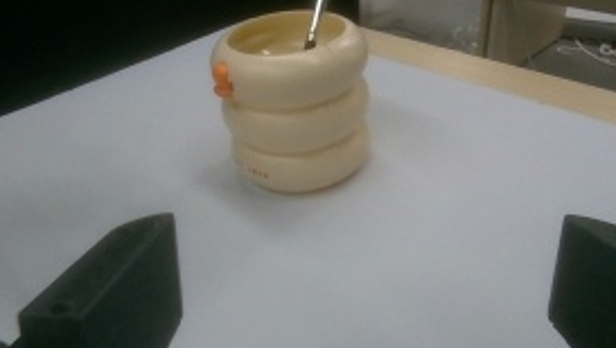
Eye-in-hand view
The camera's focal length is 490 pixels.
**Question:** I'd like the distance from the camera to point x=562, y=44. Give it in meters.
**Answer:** The depth is 2.156 meters.

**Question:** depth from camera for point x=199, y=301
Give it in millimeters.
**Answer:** 277 millimeters.

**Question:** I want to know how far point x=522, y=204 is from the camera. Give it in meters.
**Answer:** Somewhere near 0.315 meters.

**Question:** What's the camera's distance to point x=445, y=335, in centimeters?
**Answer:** It's 24.3 centimeters away.

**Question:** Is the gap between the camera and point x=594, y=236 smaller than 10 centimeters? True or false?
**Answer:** true

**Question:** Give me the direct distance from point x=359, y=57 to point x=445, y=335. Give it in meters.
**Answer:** ~0.173 meters

